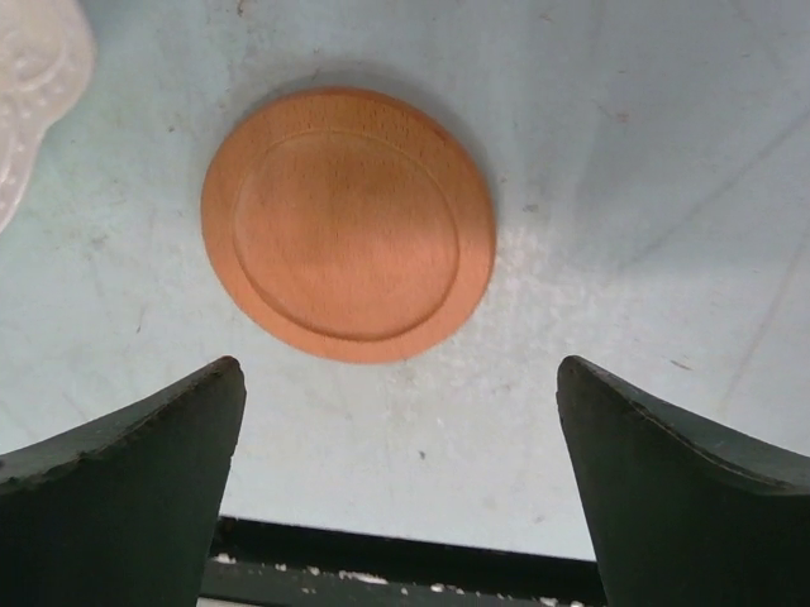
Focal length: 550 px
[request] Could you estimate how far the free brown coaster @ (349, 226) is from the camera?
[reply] 163 mm.
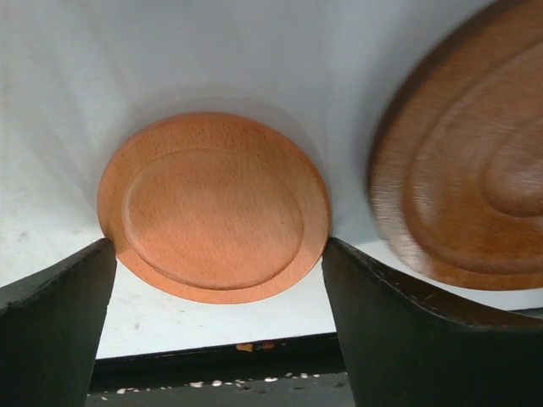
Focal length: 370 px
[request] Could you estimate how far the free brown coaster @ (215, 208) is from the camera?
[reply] 133 mm.
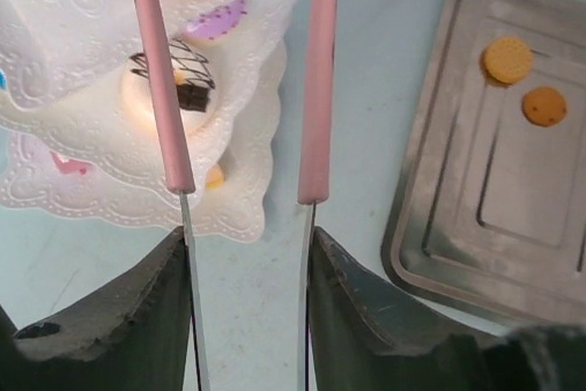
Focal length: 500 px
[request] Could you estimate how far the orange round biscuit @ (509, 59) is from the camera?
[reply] 509 mm.
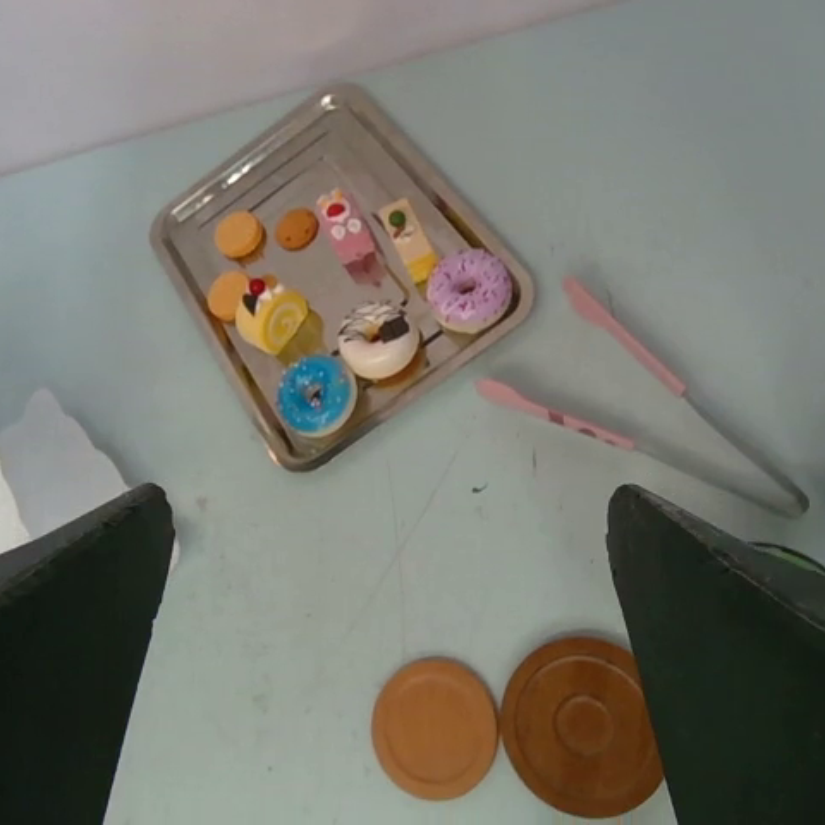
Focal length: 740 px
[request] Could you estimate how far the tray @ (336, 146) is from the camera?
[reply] 725 mm.
